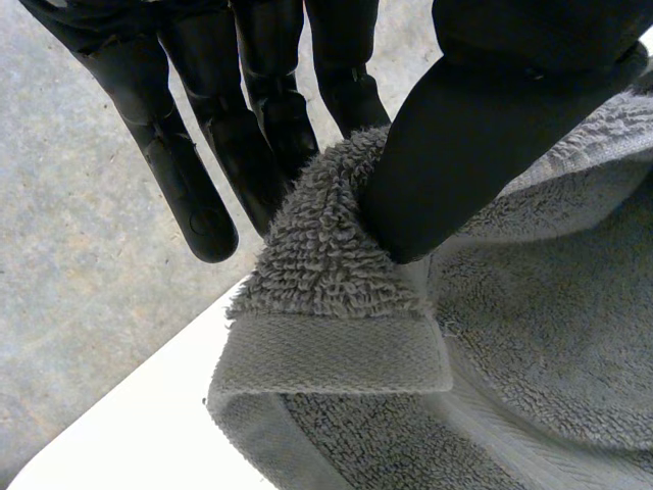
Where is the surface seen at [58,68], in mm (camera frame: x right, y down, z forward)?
(-342, -228, 505)

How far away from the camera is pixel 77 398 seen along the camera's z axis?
1.880 feet

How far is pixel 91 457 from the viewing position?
0.492m

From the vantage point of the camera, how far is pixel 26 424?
547 mm

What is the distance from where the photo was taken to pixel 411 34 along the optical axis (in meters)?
0.767

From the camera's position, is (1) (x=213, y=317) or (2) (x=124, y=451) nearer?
(2) (x=124, y=451)

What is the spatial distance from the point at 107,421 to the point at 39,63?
1.544ft

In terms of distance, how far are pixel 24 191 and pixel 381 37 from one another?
0.623 metres

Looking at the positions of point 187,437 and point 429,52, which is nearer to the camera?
point 187,437

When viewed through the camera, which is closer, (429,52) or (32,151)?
(32,151)

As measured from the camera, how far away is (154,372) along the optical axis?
1.891 ft

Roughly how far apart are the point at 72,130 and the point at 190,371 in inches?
13.96

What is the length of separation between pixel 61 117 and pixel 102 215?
0.134m

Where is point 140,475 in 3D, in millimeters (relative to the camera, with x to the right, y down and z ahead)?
(-201, 244, 427)

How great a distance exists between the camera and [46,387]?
0.552 m

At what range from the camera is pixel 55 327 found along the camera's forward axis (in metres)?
0.547

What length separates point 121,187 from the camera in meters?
0.561
